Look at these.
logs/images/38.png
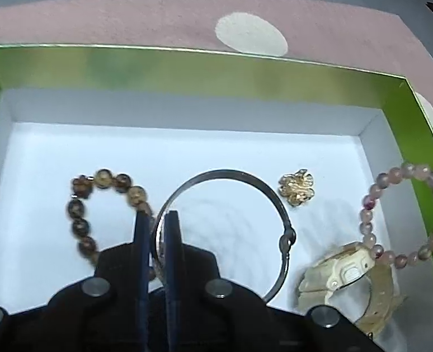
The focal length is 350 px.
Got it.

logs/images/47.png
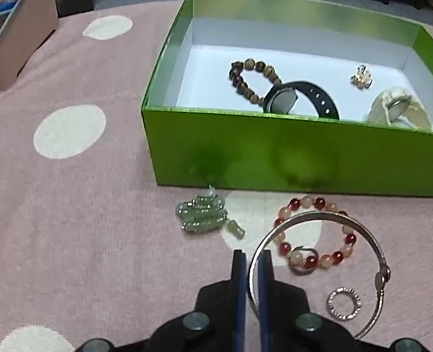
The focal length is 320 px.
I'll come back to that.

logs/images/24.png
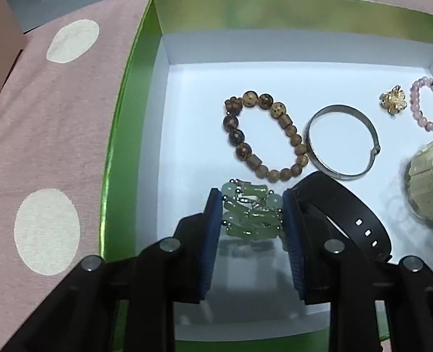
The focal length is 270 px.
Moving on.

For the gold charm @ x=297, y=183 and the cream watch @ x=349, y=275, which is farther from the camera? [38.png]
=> the gold charm
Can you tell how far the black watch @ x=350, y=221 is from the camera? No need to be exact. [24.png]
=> approximately 11 cm
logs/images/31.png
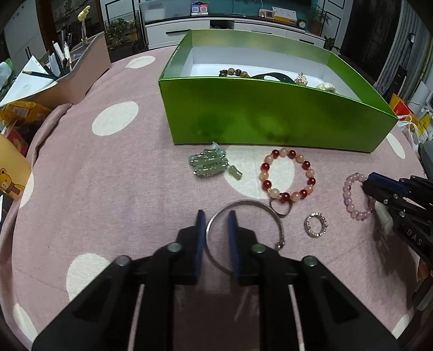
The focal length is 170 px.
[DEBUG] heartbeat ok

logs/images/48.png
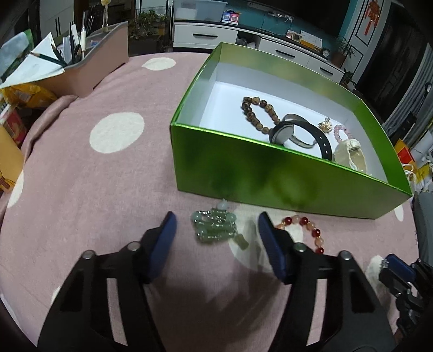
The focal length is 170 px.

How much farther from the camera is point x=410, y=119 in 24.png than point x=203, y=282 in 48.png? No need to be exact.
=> 8 cm
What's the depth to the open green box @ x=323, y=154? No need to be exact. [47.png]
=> approximately 20 cm
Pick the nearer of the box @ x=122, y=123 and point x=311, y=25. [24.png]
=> the box @ x=122, y=123
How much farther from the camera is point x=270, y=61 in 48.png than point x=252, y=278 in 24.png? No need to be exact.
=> 5 cm
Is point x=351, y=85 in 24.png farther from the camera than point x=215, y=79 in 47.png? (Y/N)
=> N
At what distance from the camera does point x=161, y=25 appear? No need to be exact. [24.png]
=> approximately 17 cm
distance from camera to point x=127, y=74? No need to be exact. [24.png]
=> approximately 12 cm
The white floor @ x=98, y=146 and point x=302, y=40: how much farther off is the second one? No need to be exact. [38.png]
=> approximately 11 cm
